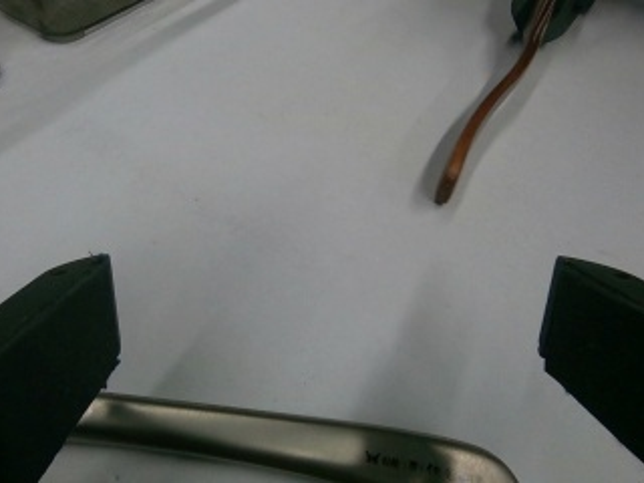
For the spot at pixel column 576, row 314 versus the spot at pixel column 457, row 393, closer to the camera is the spot at pixel column 576, row 314.
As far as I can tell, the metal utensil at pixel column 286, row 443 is 105mm from the camera.
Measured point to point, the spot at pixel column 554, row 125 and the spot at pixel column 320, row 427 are 184mm apart.
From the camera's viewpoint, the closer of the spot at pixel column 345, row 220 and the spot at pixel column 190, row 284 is the spot at pixel column 190, row 284.
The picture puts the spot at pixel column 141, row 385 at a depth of 110mm.
